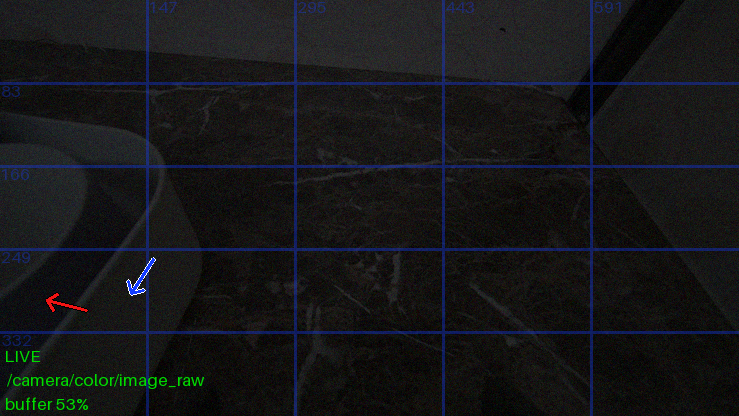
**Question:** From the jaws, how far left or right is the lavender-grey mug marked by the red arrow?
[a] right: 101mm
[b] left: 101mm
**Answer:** [b] left: 101mm

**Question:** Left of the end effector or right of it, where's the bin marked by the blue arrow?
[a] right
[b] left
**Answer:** [b] left

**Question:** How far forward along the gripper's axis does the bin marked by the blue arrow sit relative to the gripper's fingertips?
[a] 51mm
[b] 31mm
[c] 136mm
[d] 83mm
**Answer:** [b] 31mm

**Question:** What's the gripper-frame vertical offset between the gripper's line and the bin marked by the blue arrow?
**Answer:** up: 18mm

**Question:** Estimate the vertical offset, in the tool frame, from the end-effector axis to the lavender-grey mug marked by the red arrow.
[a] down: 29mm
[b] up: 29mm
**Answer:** [b] up: 29mm

